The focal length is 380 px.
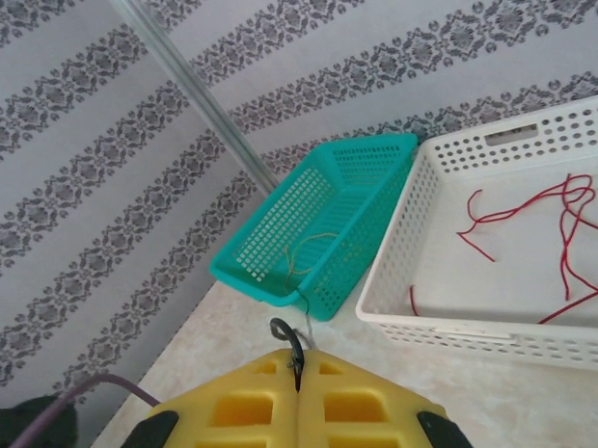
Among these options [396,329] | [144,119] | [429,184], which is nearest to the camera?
[396,329]

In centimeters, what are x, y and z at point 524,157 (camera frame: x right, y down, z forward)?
(32.6, -9.6, 54.7)

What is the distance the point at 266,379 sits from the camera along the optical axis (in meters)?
0.075

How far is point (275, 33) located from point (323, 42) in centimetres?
9.7

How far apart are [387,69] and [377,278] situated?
353mm

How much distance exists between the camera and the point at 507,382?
1.207 ft

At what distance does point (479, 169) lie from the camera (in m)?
0.591

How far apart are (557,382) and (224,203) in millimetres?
756

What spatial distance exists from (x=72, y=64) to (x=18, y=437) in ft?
2.228

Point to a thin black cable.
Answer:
(292, 341)

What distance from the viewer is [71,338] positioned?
27.80 inches

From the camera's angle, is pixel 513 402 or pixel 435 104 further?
pixel 435 104

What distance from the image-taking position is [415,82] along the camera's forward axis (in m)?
0.605

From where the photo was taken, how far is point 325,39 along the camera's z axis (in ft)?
2.072

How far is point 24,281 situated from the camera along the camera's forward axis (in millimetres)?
658

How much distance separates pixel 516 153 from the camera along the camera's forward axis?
21.60 inches

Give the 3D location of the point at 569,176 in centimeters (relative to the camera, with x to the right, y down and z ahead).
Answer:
(35.8, -6.2, 49.9)

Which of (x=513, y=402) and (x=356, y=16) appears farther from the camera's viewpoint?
(x=356, y=16)
